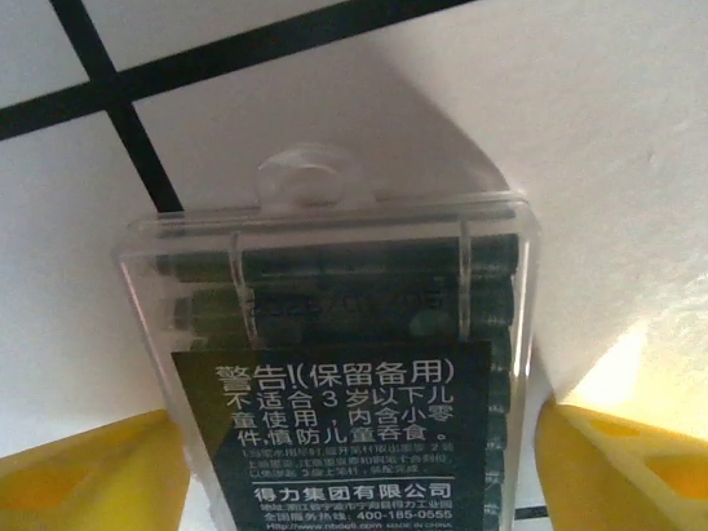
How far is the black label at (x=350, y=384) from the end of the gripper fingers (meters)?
Measured from the fingertips, the black label at (x=350, y=384) is 0.023 meters away.
